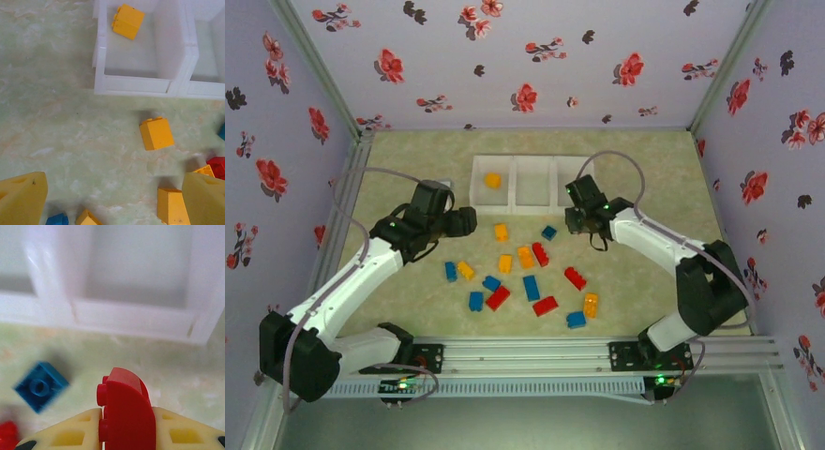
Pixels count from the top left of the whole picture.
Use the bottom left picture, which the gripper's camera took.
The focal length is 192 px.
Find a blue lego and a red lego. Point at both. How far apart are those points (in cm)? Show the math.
Blue lego: at (41, 385), depth ≈ 16.5 cm
Red lego: at (129, 396), depth ≈ 7.4 cm
Difference in the image plane ≈ 7.5 cm
Depth difference = 16.5 - 7.4 = 9.1 cm
Straight-line distance = √(difference in the image plane² + depth difference²) = √(7.5² + 9.1²) = 11.8 cm
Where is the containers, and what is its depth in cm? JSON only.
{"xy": [131, 315], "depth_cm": 14.2}
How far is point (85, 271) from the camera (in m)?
0.18
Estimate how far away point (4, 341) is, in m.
0.19
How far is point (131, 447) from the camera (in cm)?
7.2
